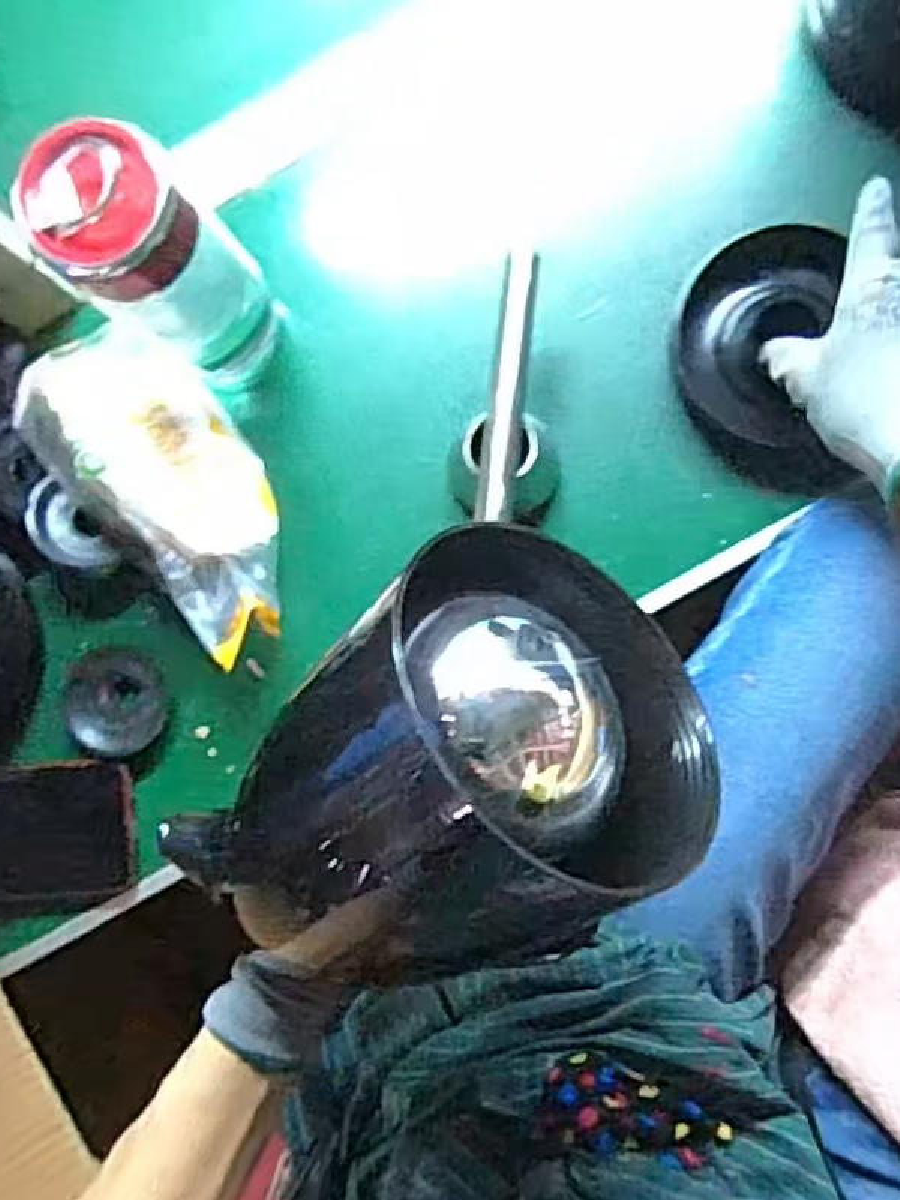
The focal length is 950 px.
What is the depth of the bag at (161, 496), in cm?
51.7
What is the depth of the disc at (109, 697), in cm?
53.4
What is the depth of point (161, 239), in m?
0.434
